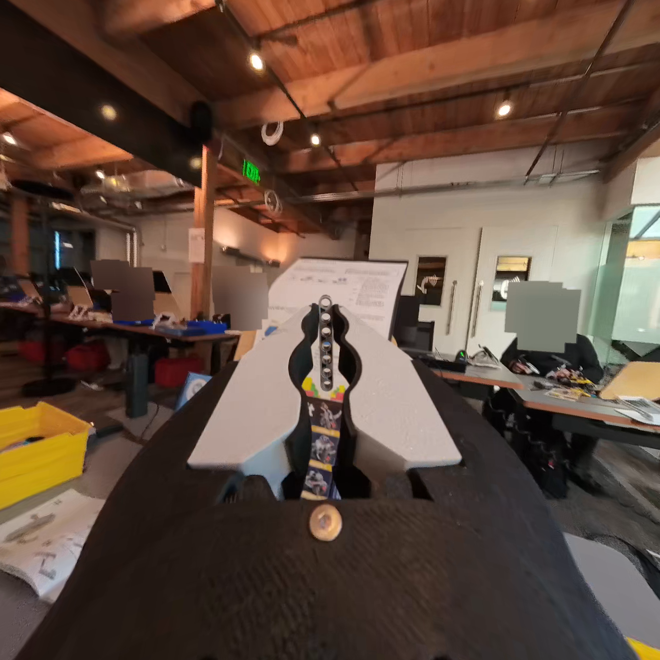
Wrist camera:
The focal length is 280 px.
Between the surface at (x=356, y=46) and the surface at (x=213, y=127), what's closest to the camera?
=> That would be the surface at (x=356, y=46).
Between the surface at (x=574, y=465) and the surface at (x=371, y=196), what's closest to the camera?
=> That would be the surface at (x=574, y=465).
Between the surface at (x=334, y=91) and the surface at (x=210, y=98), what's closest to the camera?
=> That would be the surface at (x=334, y=91).
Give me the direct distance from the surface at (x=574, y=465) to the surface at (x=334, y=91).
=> I'd say 3.83 m.
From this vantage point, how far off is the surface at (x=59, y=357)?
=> Estimated at 3.64 m.
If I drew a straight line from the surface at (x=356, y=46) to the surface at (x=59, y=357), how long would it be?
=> Straight line: 4.94 m.
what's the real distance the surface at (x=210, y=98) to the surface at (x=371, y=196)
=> Somewhere around 2.48 m.
